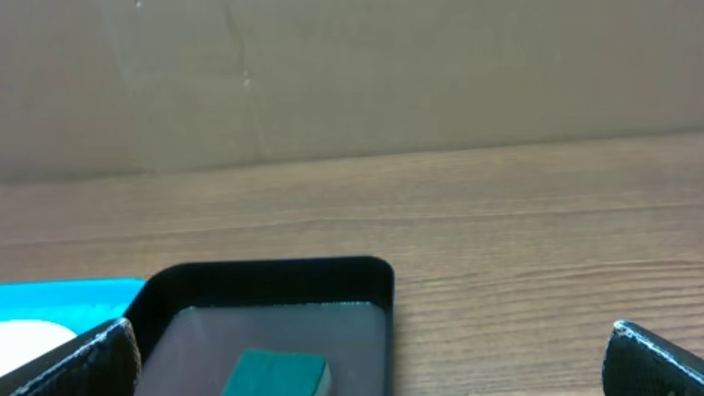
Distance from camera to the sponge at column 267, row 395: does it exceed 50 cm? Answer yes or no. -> No.
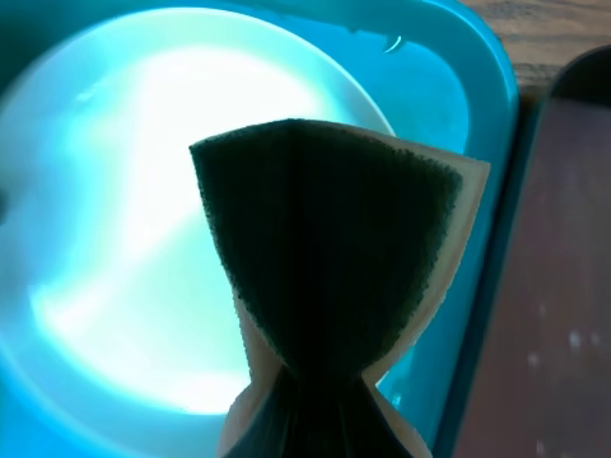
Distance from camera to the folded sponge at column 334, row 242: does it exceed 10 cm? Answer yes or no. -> No.
